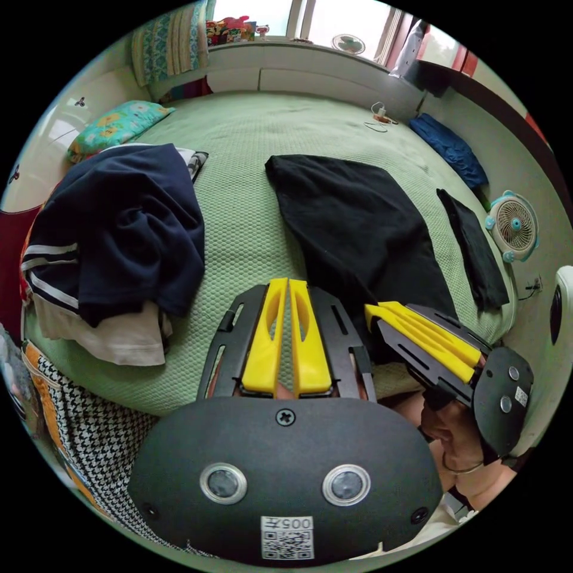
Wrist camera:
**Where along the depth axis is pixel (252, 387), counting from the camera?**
6.2 centimeters.

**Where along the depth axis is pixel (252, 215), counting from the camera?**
23.8 centimeters.

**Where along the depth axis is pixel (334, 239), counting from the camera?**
23.0 centimeters.

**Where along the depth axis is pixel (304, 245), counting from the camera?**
22.7 centimeters.

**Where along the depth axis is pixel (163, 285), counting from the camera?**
16.2 centimeters.

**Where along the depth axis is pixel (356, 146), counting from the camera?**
35.1 centimeters.

